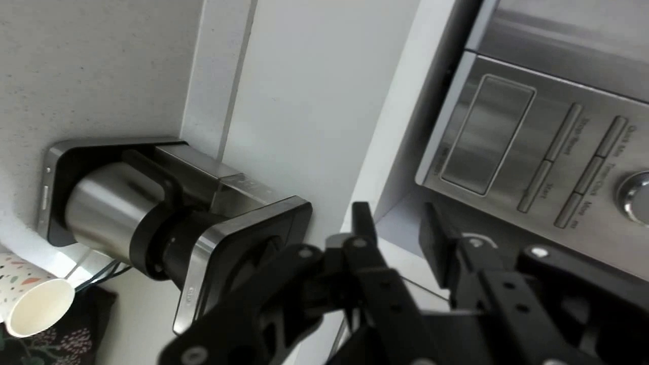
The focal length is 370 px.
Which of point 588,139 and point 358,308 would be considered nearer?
point 358,308

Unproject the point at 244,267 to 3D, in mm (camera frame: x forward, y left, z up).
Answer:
(521, 117, -118)

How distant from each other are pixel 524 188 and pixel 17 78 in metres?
0.597

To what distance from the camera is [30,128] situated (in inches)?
20.38

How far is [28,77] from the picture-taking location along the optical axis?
1.615 feet

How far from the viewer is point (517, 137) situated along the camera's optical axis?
221 millimetres

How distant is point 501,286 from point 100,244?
0.606m

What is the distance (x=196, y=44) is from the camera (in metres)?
0.714

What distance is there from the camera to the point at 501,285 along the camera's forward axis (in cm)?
9.6

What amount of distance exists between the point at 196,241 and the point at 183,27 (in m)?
0.409

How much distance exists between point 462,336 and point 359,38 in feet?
1.893

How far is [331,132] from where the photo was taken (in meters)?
0.646

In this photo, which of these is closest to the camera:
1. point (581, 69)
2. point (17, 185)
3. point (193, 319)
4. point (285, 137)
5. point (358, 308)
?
point (358, 308)

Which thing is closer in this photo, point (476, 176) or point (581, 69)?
point (581, 69)

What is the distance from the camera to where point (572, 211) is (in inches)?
8.54

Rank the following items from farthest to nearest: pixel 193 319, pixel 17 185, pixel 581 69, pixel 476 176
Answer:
pixel 17 185, pixel 193 319, pixel 476 176, pixel 581 69

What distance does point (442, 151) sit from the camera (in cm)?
24.1

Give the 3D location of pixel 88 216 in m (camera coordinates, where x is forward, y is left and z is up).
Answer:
(0.553, 0.355, -0.048)

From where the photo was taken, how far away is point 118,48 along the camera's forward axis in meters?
0.583

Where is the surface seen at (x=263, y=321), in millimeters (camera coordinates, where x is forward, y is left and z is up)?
(94, 16, -35)

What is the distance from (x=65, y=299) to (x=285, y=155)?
16.04 inches

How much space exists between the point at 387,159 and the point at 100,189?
498 millimetres

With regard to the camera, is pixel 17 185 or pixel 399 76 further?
pixel 17 185
